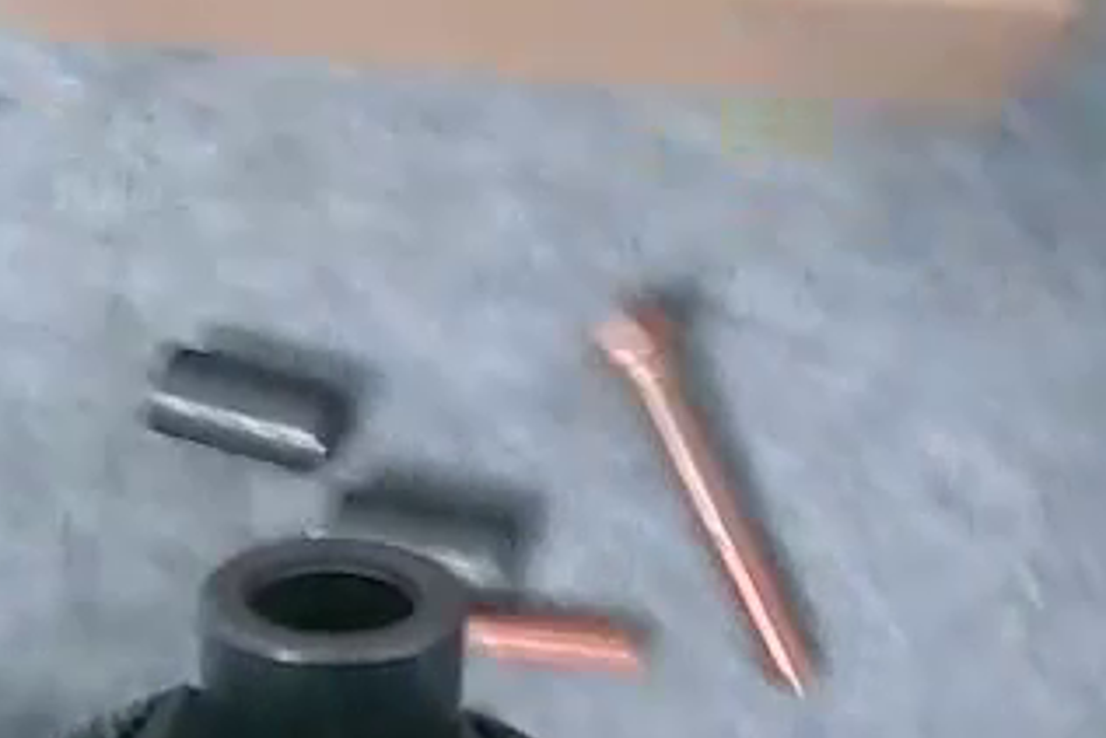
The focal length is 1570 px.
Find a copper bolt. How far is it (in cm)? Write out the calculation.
Pixel: (638, 334)
Endpoints: (624, 309), (813, 676)
Span in pixels = sqrt((813 - 624)**2 + (676 - 309)**2) = 413 px
Real span ~ 7.4 cm
Depth = focal length * real span / span in pixels = 1570 * 7.4 / 413 = 28.1 cm
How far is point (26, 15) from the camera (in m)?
0.296
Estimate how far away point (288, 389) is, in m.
0.287
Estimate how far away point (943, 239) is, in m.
0.282
